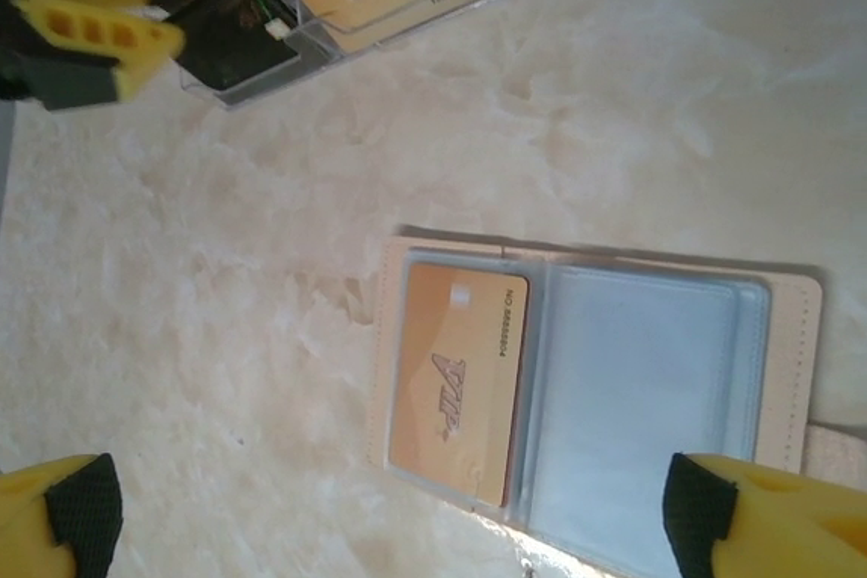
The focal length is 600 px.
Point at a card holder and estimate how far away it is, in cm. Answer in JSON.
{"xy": [798, 344], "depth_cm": 16.8}
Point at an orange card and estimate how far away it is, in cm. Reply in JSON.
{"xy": [458, 375], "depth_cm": 23.3}
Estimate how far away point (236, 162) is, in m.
0.347
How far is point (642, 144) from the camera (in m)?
0.200
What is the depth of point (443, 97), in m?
0.254
